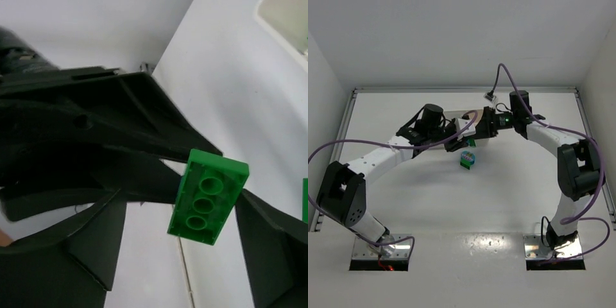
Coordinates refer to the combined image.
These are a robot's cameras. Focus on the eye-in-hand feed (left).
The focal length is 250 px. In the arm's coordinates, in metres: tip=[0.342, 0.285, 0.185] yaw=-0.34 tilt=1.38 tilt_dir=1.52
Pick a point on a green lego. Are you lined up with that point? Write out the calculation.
Green lego: pixel (209, 195)
Where the gripper would land if lowered straight down: (180, 193)
Gap right in the image ≈ 0.015 m
Gap up in the image ≈ -0.003 m
Image right, in the arm's axes = (cos(yaw), sin(yaw)) = (cos(-0.34), sin(-0.34)) = (0.943, -0.333)
Image up, in the arm's axes = (-sin(yaw), cos(yaw)) = (0.333, 0.943)
Move = gap right × image right + gap up × image up = 0.015 × (0.943, -0.333) + (-0.003) × (0.333, 0.943) = (0.013, -0.008) m
Goal = tip + move = (0.342, 0.285) + (0.013, -0.008) = (0.355, 0.277) m
Length of the move = √(0.013² + (-0.008)²) = 0.015 m
Lined up (within 0.02 m)? 0.015 < 0.02, so yes
